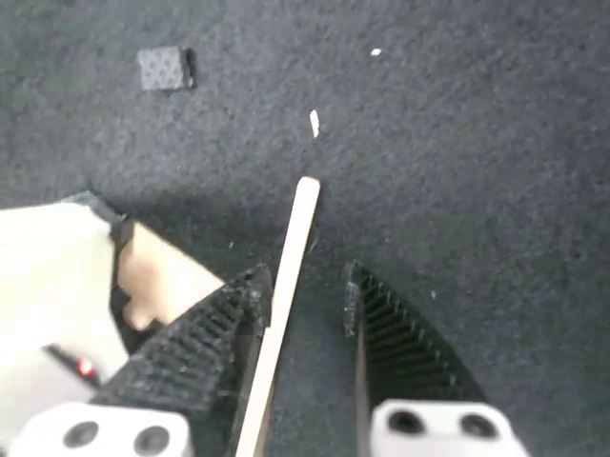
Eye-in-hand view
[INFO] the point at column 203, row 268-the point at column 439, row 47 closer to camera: The point at column 439, row 47.
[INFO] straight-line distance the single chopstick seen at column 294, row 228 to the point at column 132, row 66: 0.061 m.
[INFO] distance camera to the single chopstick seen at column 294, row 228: 0.123 m.
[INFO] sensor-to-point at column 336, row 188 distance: 0.119 m.
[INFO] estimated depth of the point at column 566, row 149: 0.110 m.
